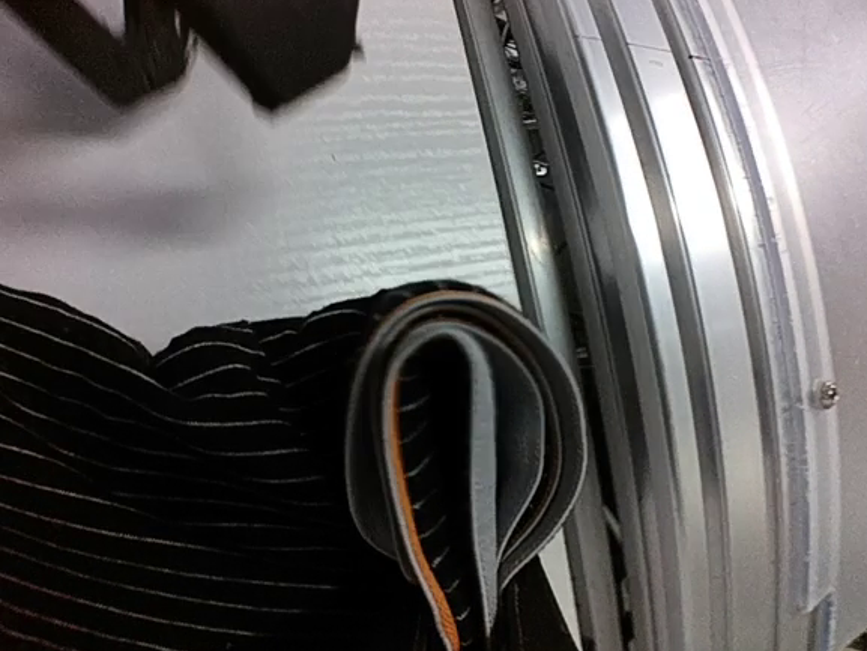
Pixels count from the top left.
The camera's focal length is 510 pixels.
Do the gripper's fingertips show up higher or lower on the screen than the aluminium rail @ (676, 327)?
lower
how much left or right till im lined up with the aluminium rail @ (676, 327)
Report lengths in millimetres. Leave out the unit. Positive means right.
+56
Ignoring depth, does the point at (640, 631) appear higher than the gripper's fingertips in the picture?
no
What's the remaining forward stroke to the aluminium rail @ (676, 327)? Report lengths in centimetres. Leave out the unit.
5.1
